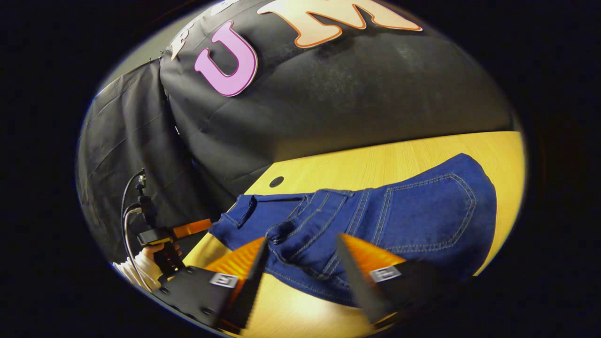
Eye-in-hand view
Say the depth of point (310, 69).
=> approximately 0.312 m
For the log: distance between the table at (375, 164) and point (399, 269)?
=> approximately 0.336 m
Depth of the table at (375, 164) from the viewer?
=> approximately 0.351 m
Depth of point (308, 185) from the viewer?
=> approximately 0.413 m
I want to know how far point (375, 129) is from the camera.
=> approximately 0.367 m
